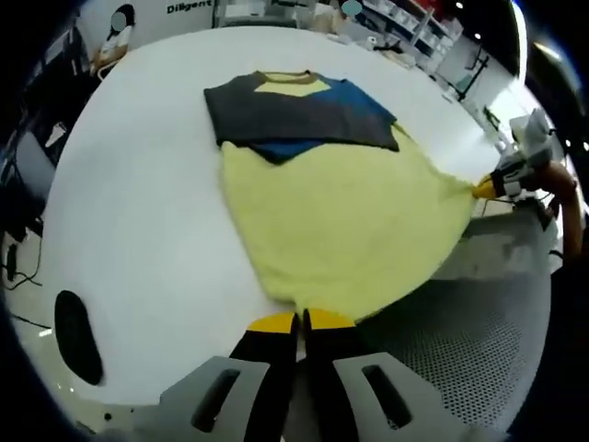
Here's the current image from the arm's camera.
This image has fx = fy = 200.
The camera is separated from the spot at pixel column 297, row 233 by 17.8 centimeters.
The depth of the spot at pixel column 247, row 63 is 32.7 centimeters.
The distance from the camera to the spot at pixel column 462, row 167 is 36.8 centimeters.
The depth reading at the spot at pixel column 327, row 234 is 18.3 centimeters.
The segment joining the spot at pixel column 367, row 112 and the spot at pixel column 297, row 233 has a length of 29.0 centimeters.
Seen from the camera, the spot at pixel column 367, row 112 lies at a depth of 31.7 centimeters.
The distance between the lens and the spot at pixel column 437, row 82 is 117.5 centimeters.
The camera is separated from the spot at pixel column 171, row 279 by 13.8 centimeters.
